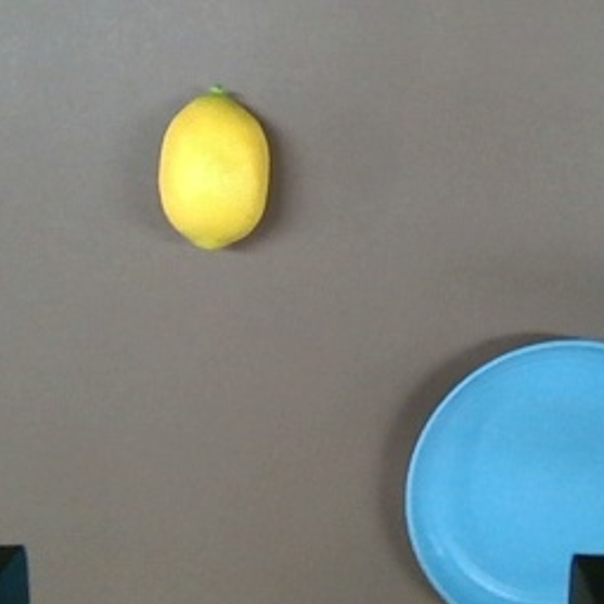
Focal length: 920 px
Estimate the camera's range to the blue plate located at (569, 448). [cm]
about 57.8 cm
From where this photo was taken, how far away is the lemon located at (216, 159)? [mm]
about 505 mm
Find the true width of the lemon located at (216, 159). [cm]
about 6.1 cm
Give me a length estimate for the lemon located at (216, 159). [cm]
about 9.0 cm
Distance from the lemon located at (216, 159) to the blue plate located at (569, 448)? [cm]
about 28.4 cm
